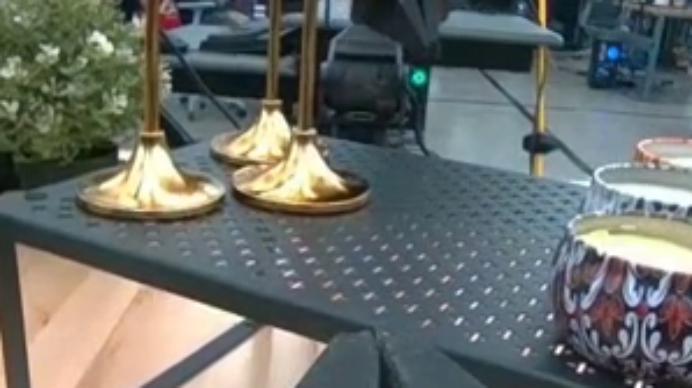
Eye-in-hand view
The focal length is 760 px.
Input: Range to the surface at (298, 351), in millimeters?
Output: 492
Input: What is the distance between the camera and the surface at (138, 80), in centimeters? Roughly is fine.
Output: 58
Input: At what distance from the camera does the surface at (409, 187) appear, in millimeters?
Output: 387
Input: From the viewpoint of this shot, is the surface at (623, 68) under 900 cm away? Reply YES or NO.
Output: YES
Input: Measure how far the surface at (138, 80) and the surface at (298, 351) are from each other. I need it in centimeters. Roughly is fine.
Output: 25
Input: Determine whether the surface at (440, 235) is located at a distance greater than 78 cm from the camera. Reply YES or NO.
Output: NO
